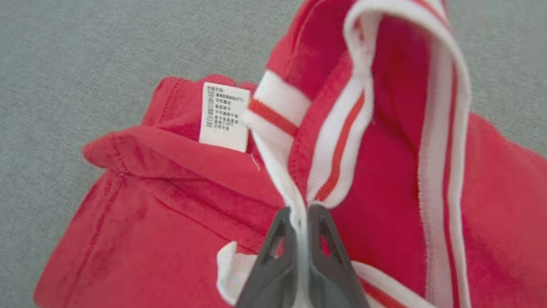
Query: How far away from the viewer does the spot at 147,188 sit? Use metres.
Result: Around 0.190 metres.
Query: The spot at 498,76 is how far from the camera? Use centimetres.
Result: Around 19.2 centimetres.
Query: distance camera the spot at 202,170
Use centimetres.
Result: Around 17.2 centimetres.
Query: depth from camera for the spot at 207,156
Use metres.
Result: Around 0.172 metres.
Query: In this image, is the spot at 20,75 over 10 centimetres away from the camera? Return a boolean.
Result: True
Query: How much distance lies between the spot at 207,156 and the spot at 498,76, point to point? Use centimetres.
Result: Around 18.0 centimetres.
